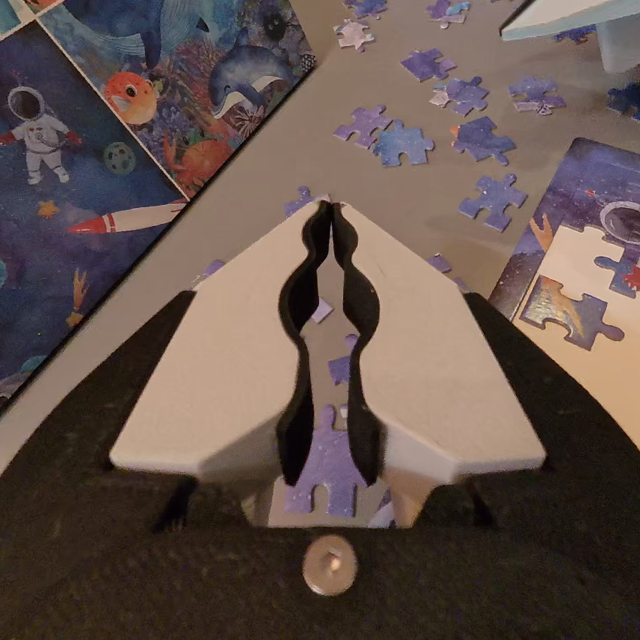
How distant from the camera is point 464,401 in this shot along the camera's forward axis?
0.075 metres

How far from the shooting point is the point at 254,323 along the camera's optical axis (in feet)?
0.294

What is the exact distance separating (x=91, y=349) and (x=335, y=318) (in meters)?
0.119

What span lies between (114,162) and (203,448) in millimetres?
204

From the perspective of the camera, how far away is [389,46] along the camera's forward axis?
0.319 m

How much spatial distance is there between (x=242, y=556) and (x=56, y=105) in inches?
8.75

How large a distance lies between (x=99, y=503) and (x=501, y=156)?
0.264 m

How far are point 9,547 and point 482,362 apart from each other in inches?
2.82

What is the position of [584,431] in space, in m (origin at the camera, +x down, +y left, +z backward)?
(0.016, -0.040, -0.070)

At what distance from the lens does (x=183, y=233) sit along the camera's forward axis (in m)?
0.258

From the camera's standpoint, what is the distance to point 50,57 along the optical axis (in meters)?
0.195

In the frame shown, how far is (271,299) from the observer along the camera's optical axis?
0.095 m

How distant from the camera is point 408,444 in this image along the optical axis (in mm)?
71

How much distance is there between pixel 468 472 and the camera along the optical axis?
0.067m

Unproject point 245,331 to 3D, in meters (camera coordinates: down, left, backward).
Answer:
(0.001, 0.014, -0.088)

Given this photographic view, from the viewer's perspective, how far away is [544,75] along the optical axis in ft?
0.931

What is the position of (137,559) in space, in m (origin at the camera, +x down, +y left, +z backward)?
(0.025, 0.020, -0.056)
